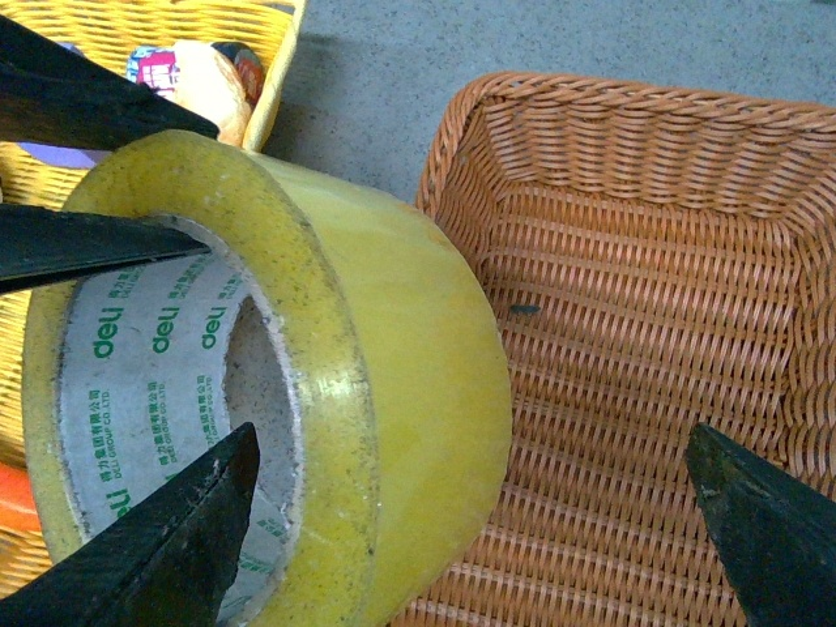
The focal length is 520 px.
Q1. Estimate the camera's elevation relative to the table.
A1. Roughly 0.296 m.

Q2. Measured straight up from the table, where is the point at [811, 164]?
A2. Roughly 0.048 m.

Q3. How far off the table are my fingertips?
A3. Roughly 0.194 m.

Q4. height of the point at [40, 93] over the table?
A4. Roughly 0.228 m.

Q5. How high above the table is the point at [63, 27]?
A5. Roughly 0.042 m.

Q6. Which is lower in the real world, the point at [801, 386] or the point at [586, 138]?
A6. The point at [801, 386].

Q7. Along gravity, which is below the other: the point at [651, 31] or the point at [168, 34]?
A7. The point at [651, 31].

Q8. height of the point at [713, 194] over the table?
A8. Roughly 0.023 m.

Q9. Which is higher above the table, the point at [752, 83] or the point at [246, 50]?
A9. The point at [246, 50].

